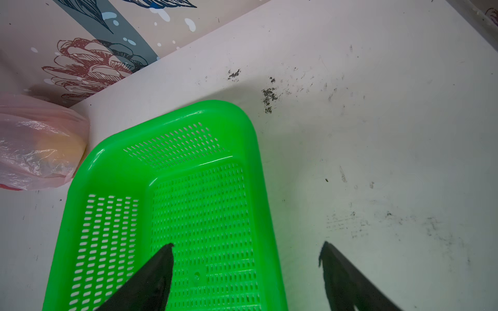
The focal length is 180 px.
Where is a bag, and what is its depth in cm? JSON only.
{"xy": [44, 131], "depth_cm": 34.8}
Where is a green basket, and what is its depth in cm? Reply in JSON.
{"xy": [168, 183], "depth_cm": 30.8}
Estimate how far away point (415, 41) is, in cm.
25.2
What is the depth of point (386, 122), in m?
0.232
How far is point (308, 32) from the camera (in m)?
0.315
